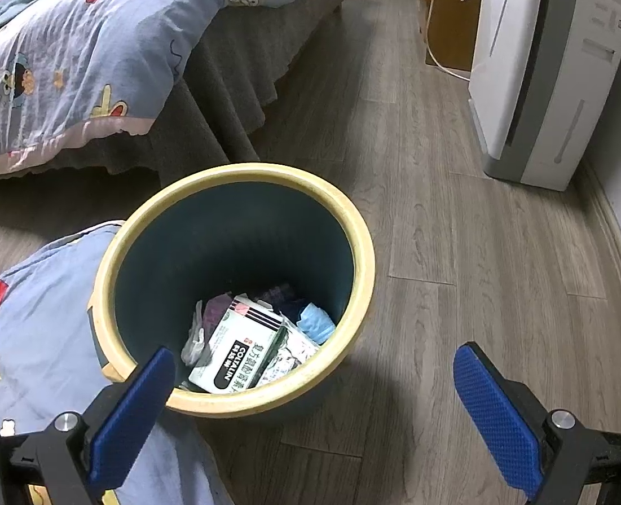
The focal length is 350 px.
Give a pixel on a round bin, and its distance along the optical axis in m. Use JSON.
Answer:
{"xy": [364, 245], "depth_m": 0.291}

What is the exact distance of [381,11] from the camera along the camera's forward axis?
1.683 meters

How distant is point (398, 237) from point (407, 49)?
104.2 centimetres

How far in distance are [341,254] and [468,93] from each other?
96.6 cm

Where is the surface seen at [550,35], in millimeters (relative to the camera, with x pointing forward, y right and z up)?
(423, 436, 397)

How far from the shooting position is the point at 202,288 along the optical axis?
1.473ft

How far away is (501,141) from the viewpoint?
650 mm

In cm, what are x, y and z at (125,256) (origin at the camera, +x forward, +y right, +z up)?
(31.9, -18.9, -0.4)

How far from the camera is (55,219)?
745 millimetres

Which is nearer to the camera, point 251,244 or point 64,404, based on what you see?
point 64,404

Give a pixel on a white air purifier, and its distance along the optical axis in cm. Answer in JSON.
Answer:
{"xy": [545, 53], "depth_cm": 45.6}

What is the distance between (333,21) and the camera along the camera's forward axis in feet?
5.049

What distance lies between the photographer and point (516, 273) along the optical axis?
0.565 metres

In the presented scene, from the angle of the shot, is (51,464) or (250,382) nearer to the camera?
(51,464)

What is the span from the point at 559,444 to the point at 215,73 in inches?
21.48

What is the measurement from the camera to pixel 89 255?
342mm

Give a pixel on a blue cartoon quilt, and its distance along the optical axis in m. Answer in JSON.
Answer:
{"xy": [54, 53], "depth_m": 0.402}

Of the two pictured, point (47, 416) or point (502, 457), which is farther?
point (47, 416)

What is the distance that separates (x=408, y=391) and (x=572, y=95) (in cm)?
64.8

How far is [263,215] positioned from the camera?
15.64 inches
